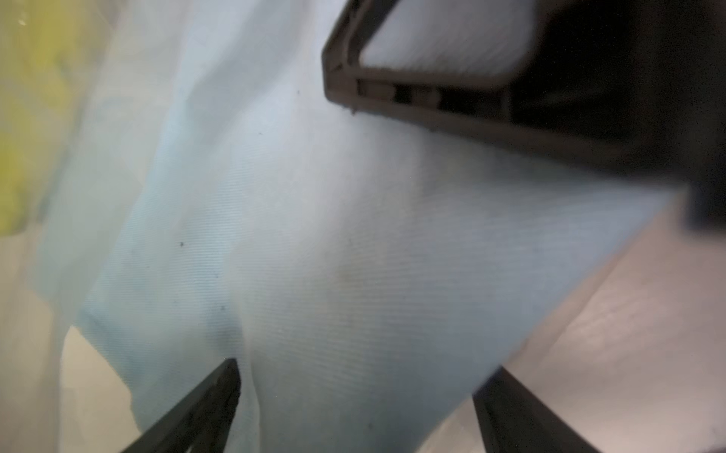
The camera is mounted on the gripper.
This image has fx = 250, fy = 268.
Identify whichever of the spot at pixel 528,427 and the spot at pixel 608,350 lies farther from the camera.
spot at pixel 608,350

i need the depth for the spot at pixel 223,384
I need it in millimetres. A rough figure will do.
83

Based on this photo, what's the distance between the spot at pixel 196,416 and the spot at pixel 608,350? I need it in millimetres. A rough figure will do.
163

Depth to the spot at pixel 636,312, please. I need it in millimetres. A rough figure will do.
112

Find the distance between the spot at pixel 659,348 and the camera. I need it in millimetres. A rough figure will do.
108

